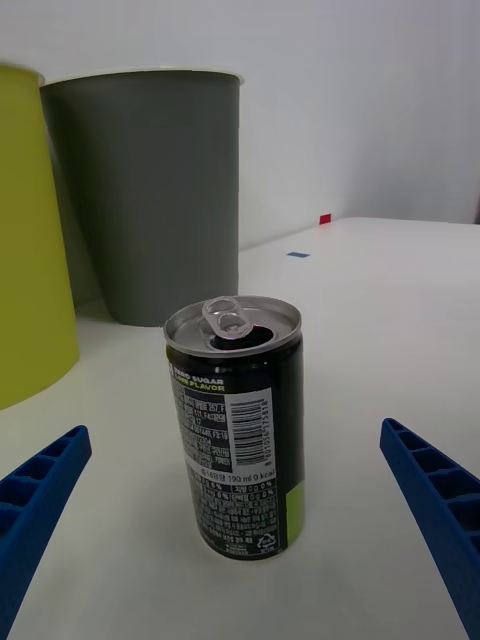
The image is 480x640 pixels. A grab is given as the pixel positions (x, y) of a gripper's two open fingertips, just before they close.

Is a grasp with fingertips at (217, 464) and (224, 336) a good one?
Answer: Yes

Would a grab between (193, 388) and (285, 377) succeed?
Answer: No

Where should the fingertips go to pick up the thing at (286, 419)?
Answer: [[145, 392], [332, 373]]

